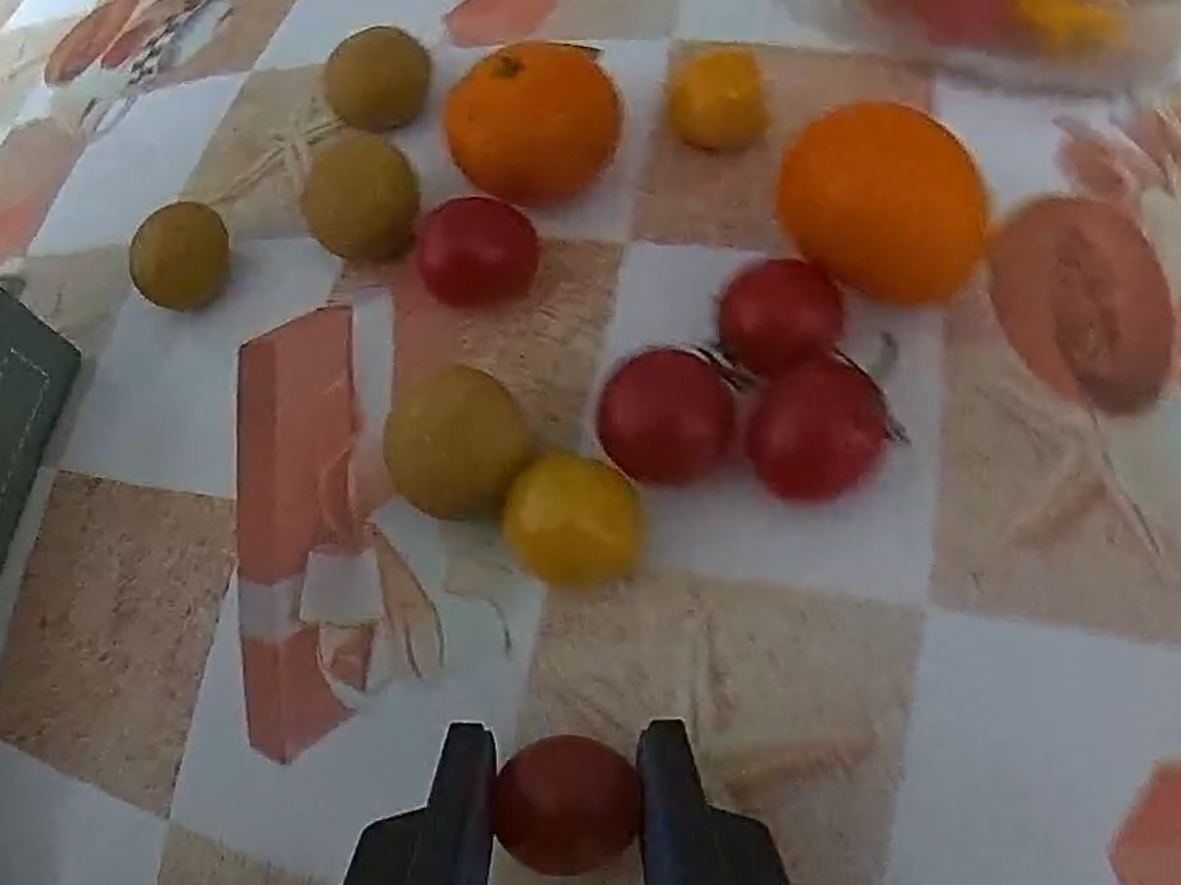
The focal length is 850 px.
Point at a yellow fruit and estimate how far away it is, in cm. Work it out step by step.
Location: (569, 508)
Edges: (503, 518), (643, 518)
Size in pixels = 643 - 503 = 140 px
True size ≈ 2.2 cm
Depth = focal length · true size / size in pixels = 850 · 2.2 / 140 = 13.4 cm
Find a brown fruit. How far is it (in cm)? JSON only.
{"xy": [377, 79], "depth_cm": 17.4}
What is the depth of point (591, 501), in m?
0.130
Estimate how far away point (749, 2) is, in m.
0.182
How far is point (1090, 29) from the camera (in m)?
0.121
